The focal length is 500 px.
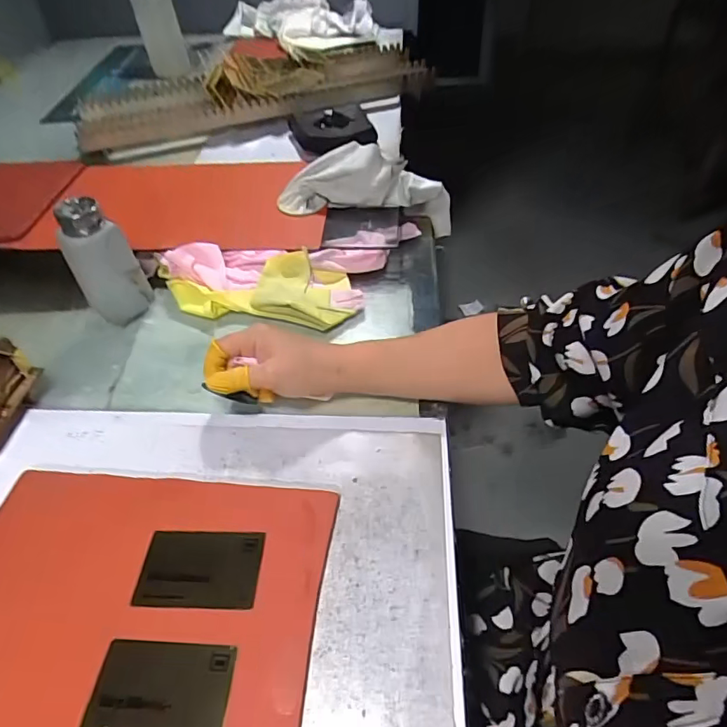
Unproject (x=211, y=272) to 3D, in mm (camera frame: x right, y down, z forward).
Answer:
(-176, -105, 580)

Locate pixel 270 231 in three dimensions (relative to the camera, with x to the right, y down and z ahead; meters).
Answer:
(-0.168, -0.238, 0.898)

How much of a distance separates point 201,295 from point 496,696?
18.57 inches

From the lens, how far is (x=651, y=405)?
251 mm

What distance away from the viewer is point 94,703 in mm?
297

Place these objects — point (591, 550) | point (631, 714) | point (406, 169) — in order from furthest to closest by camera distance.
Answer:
point (406, 169), point (591, 550), point (631, 714)

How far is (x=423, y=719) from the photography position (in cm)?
29.0

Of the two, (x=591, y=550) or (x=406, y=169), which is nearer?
(x=591, y=550)

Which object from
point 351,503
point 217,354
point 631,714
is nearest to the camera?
point 631,714

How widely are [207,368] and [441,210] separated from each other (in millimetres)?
403

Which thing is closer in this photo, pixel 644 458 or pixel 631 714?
pixel 631 714

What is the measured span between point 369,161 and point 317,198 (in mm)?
82

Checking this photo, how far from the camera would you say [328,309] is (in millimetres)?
535

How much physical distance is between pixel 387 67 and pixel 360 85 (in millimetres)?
55

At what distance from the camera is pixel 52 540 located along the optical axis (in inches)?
14.20

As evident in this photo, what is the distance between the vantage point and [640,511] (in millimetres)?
208

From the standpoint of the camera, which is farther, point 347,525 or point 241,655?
point 347,525

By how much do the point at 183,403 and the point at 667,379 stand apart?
39.0cm

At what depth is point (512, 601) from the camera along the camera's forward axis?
17.94 inches

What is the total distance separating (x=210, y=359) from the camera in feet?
1.396

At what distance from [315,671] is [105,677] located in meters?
0.129

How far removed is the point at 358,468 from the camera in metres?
0.406

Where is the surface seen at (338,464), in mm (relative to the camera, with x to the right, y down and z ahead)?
(-21, 83, 409)
